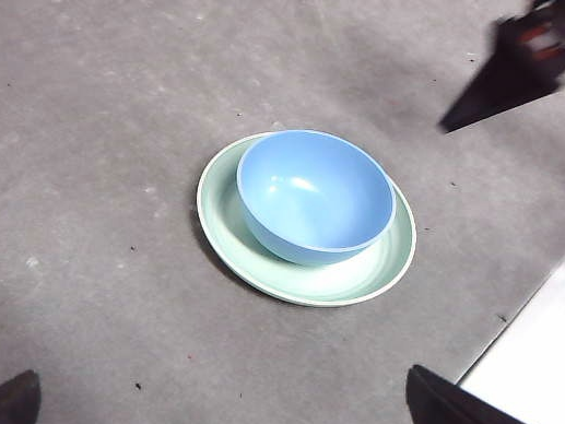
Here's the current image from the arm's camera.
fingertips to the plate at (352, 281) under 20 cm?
No.
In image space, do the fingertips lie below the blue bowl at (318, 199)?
Yes.
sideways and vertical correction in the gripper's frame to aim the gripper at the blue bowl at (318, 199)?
8.8 cm to the right; 3.8 cm down.
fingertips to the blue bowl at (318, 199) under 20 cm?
No.
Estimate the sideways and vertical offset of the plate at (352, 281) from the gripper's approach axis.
10.9 cm to the right; 9.5 cm down.
